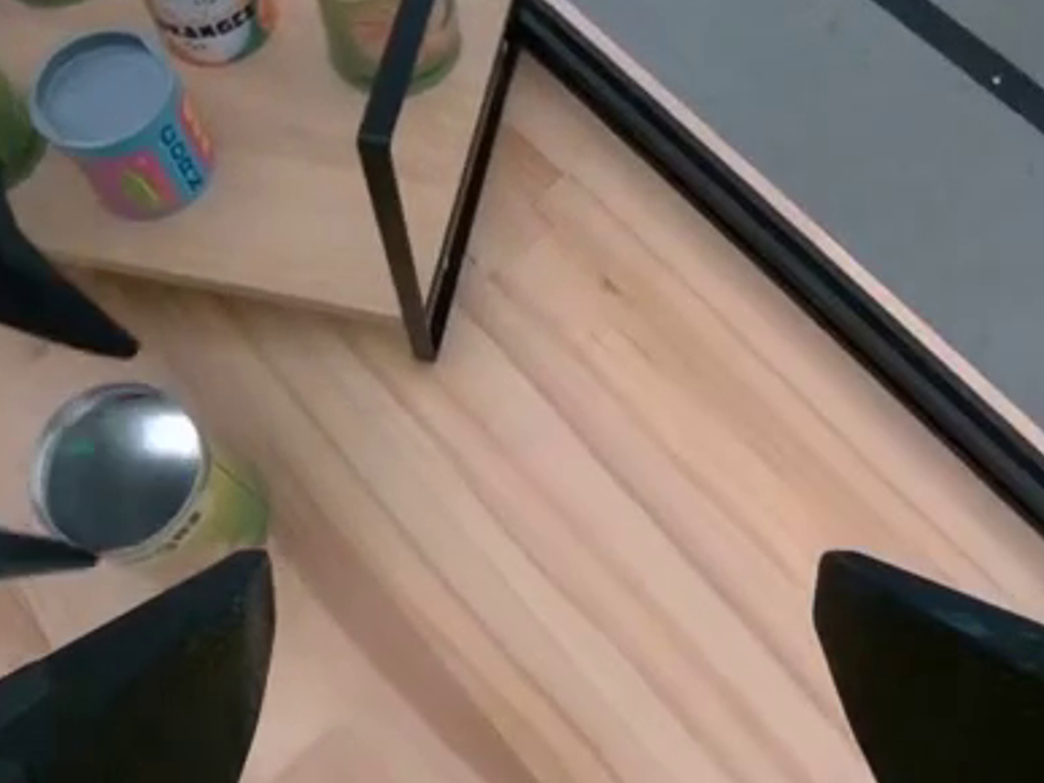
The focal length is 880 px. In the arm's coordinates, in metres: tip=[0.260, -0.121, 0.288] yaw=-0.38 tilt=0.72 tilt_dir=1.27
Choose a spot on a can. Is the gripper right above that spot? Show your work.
Can: at (109, 101)
Where the gripper would land: (544, 714)
Offset right in the picture ~ -0.186 m
Offset up in the picture ~ 0.251 m
Picture right, in the arm's axes = (cos(yaw), sin(yaw)) = (cos(-0.38), sin(-0.38)) = (0.929, -0.371)
Picture up, in the arm's axes = (-sin(yaw), cos(yaw)) = (0.371, 0.929)
Move = offset right * picture right + offset up * picture up = -0.186 * (0.929, -0.371) + 0.251 * (0.371, 0.929) = (-0.080, 0.302) m
Goal = tip + move = (0.260, -0.121) + (-0.080, 0.302) = (0.180, 0.181) m
Distance to move = sqrt((-0.080)**2 + 0.302**2) = 0.312 m
Lined up (within 0.02 m)? 0.312 >= 0.02, so no
